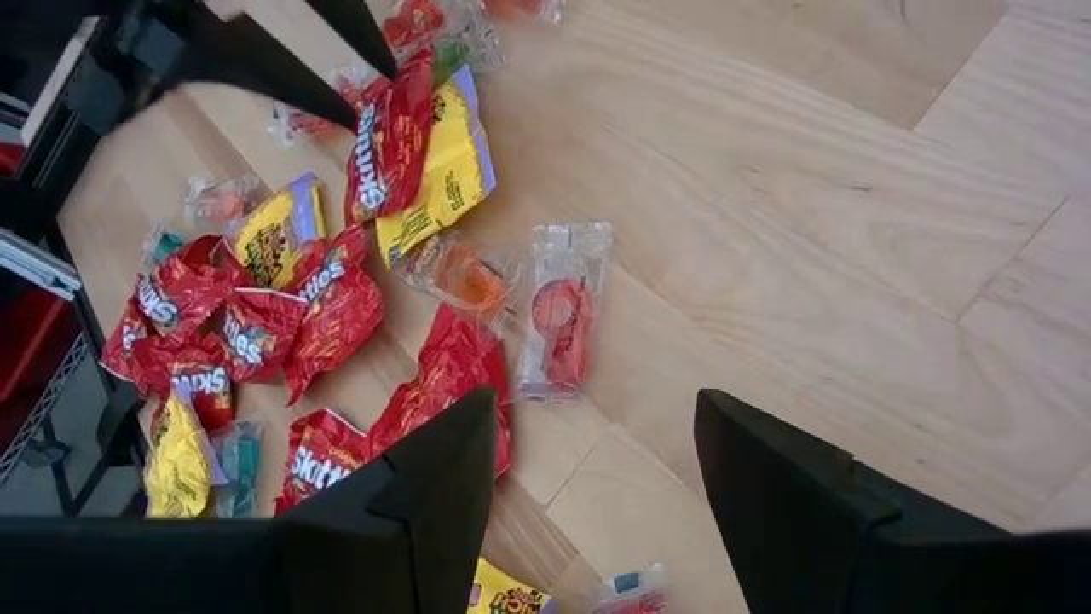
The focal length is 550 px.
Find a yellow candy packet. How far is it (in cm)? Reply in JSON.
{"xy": [461, 178], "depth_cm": 25.6}
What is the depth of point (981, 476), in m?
0.15
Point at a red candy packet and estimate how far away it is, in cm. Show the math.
Location: (384, 169)
Edges: (376, 217), (403, 66)
Size in pixels = sqrt((403 - 376)**2 + (217 - 66)**2) = 153 px
True size ~ 7.9 cm
Distance from the camera = focal length * true size / size in pixels = 550 * 7.9 / 153 = 28.4 cm
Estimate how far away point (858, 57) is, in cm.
19.4
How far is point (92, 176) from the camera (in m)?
0.49
